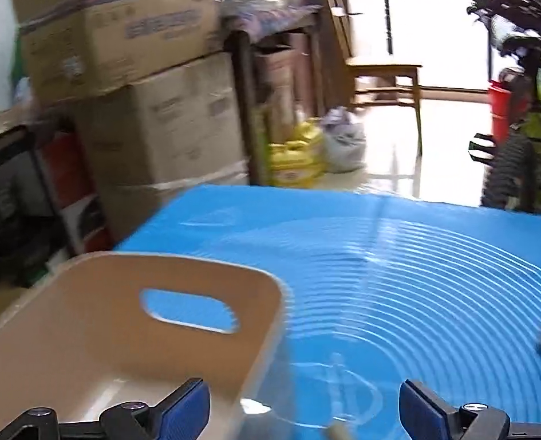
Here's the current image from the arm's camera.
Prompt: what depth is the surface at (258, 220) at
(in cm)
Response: 57.4 cm.

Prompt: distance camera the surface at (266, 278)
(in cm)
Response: I'd estimate 25.6 cm.

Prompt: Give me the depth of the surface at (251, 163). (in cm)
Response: The camera is 140.4 cm from the surface at (251, 163).

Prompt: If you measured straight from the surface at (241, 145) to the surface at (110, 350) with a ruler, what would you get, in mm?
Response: About 1027 mm.

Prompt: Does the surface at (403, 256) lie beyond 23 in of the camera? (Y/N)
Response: N

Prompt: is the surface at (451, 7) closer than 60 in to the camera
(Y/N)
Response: N

